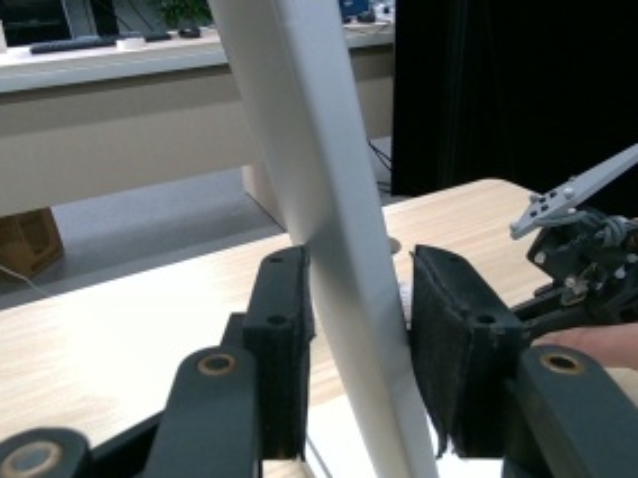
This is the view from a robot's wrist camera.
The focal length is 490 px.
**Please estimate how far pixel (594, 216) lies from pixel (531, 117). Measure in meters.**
1.26 m.

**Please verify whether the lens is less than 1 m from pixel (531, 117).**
Nope.

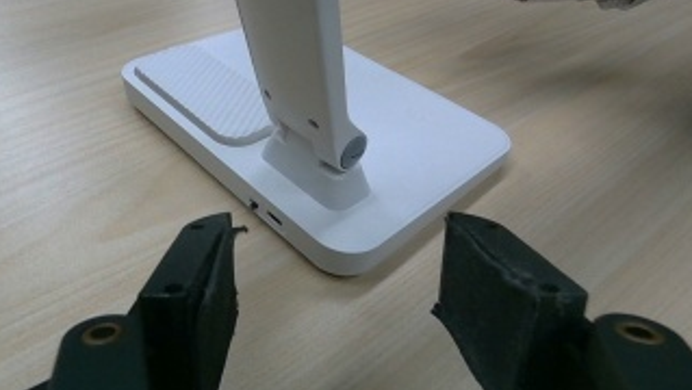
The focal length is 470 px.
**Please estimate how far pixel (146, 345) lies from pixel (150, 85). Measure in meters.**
0.19 m.

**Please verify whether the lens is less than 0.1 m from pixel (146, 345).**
Yep.

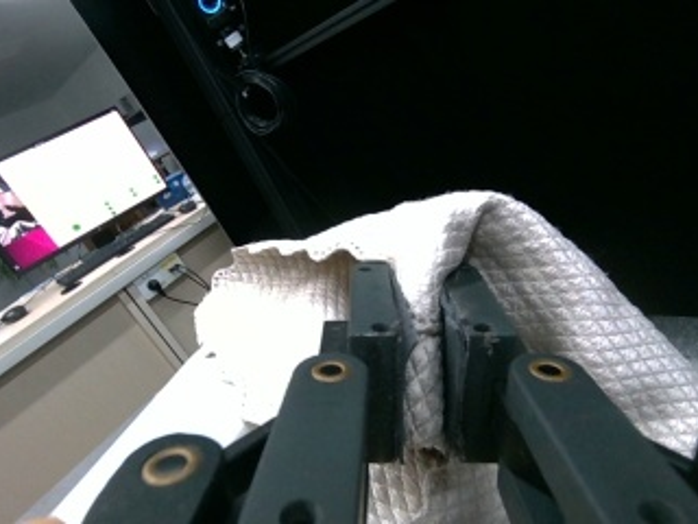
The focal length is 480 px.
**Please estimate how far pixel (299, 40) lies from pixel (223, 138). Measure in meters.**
0.39 m.

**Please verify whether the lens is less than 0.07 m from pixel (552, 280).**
Nope.

